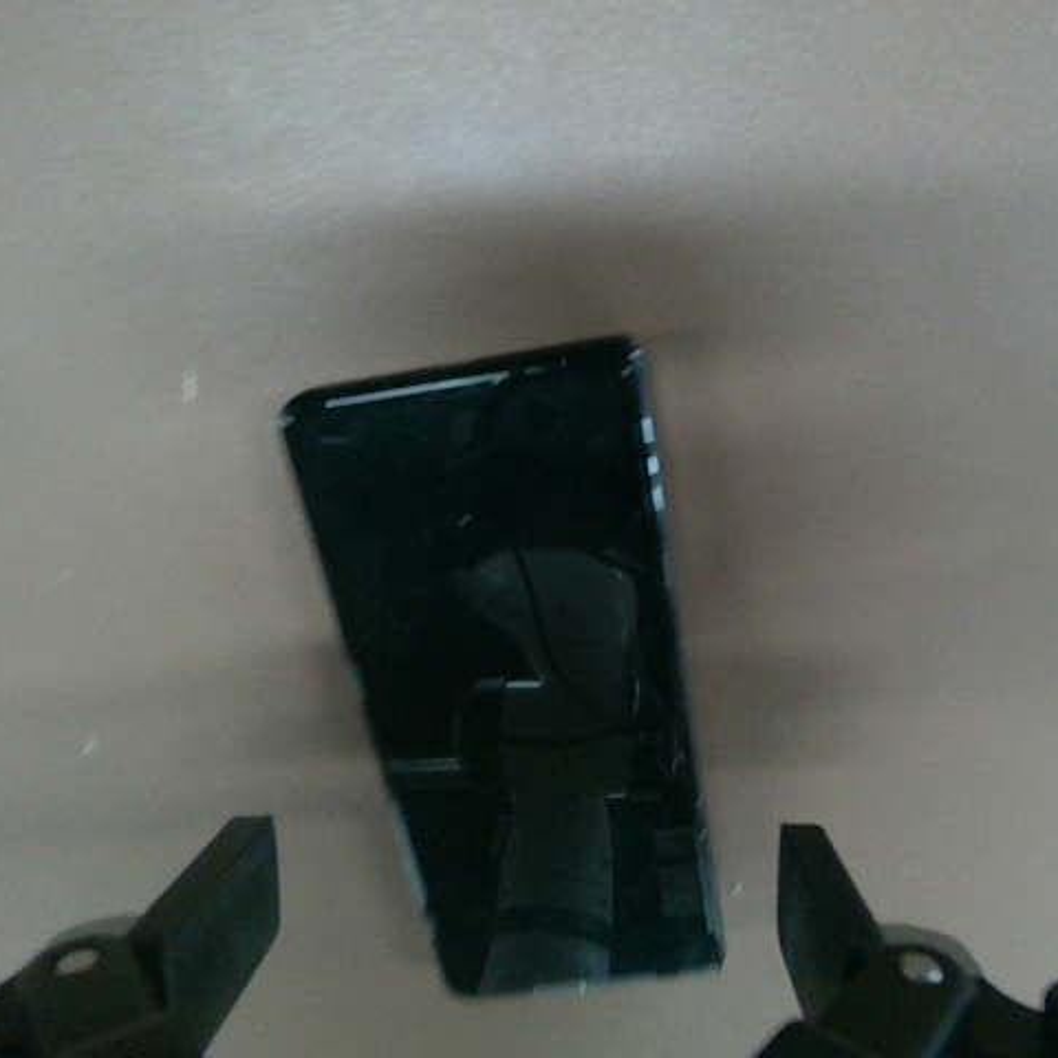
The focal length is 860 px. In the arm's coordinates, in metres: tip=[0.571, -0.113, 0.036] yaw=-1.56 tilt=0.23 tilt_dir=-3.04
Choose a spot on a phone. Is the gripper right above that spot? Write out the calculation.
Phone: pixel (508, 653)
Where the gripper would land: (539, 761)
Gap right in the image ~ -0.006 m
Gap up in the image ~ 0.027 m
Image right, in the arm's axes = (cos(yaw), sin(yaw)) = (cos(-1.56), sin(-1.56)) = (0.011, -1.000)
Image up, in the arm's axes = (-sin(yaw), cos(yaw)) = (1.000, 0.011)
Move = gap right * image right + gap up * image up = -0.006 * (0.011, -1.000) + 0.027 * (1.000, 0.011) = (0.027, 0.006) m
Goal = tip + move = (0.571, -0.113) + (0.027, 0.006) = (0.598, -0.107) m
Distance to move = sqrt(0.027**2 + 0.006**2) = 0.028 m
Lined up (within 0.02 m)? 0.028 >= 0.02, so no
